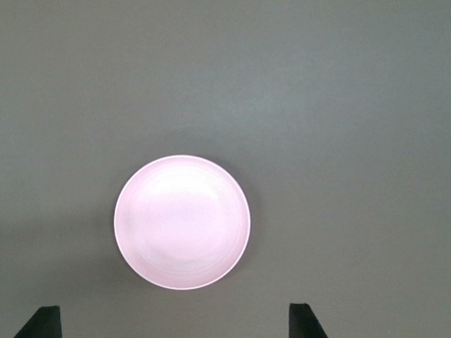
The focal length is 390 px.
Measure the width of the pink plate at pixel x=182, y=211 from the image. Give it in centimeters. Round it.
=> ~20 cm
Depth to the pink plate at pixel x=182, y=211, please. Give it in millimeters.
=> ~578 mm
